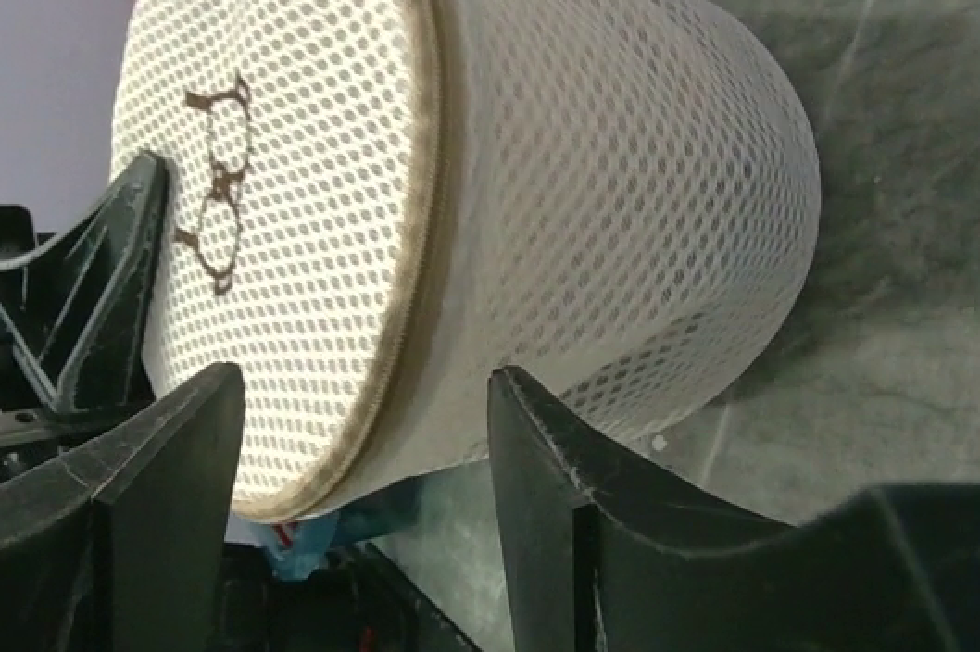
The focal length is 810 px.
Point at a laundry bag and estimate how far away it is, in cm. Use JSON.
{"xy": [482, 134], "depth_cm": 14.7}
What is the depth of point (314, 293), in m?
0.169
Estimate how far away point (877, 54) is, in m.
0.221
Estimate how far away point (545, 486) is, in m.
0.091
